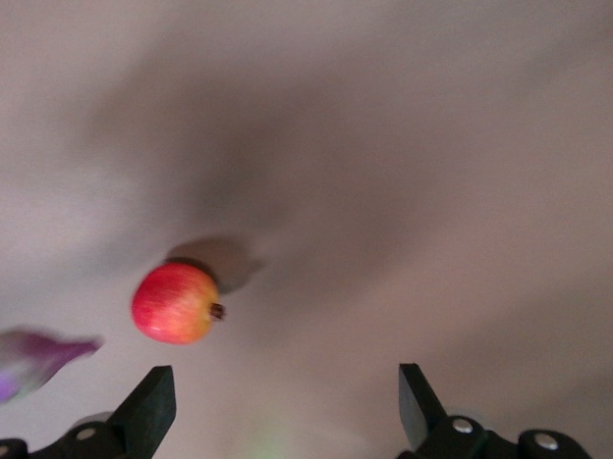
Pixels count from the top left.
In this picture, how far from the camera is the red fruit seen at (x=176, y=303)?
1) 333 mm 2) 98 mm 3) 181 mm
1)
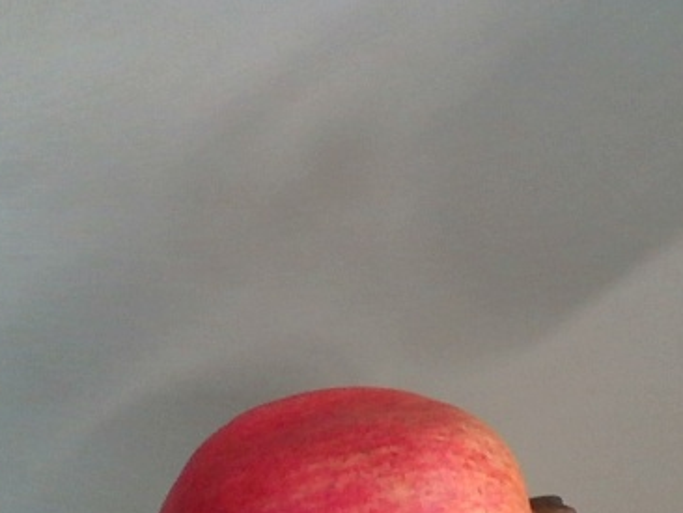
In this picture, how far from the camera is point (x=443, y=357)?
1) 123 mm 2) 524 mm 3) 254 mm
3)
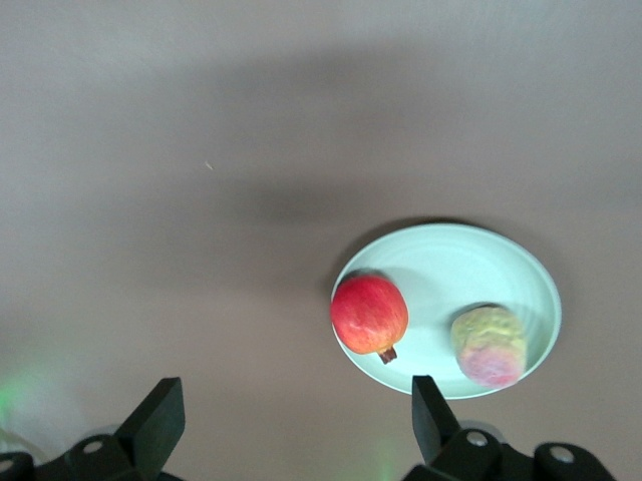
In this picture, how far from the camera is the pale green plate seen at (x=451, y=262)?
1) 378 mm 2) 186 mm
1)
